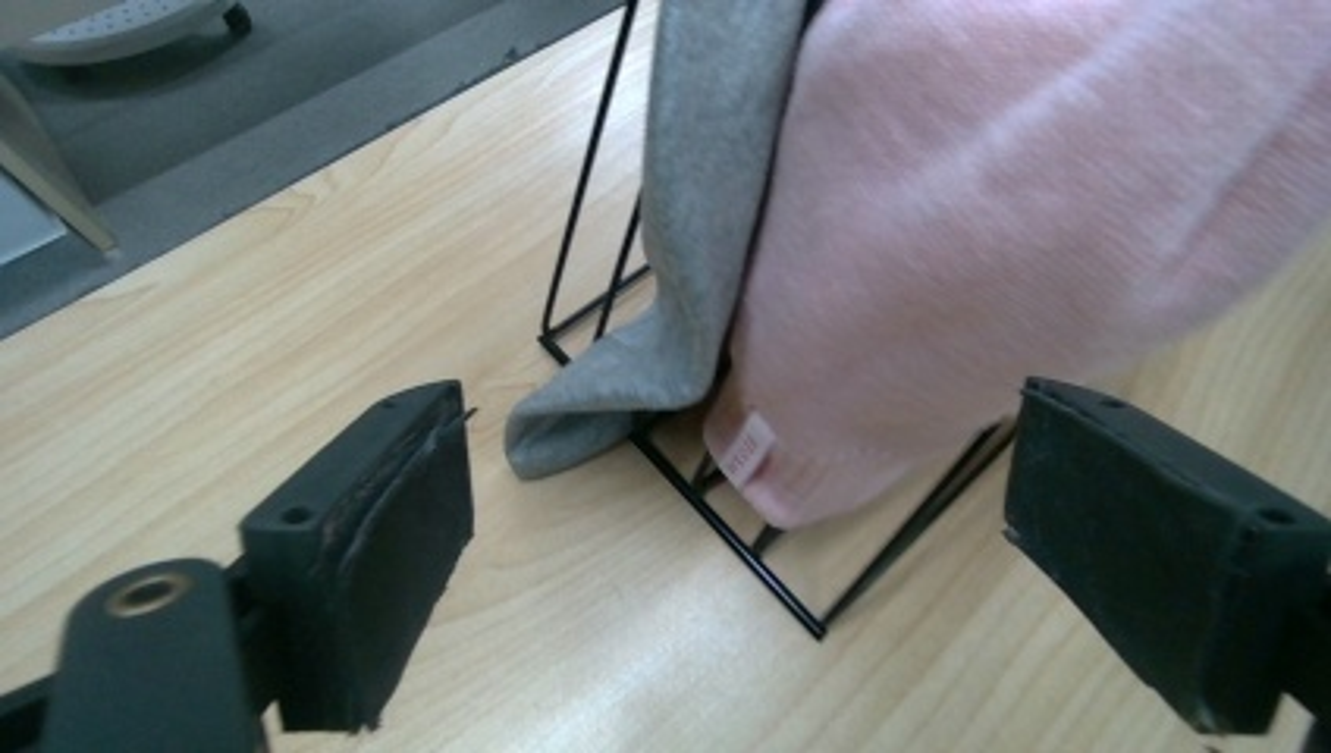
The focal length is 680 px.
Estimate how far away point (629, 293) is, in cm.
29.9
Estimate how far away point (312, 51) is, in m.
1.427
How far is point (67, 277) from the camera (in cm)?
112.1
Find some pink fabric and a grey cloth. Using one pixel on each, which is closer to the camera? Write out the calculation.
Pink fabric: at (1050, 180), depth: about 10.3 cm
Grey cloth: at (726, 42), depth: about 13.7 cm
Comparison: 10.3 < 13.7
Closer to the camera: pink fabric
